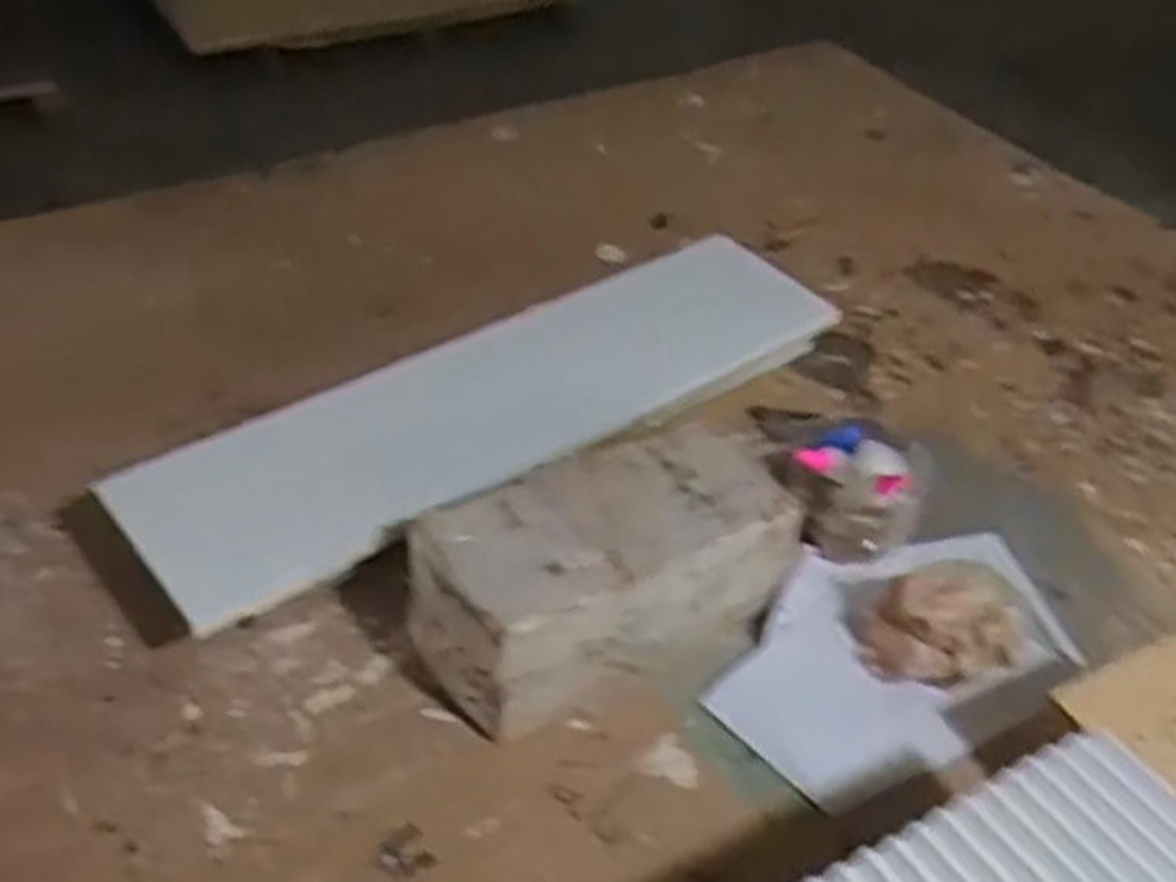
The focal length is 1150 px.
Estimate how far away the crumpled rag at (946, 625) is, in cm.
73.1
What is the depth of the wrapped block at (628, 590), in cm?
72.0
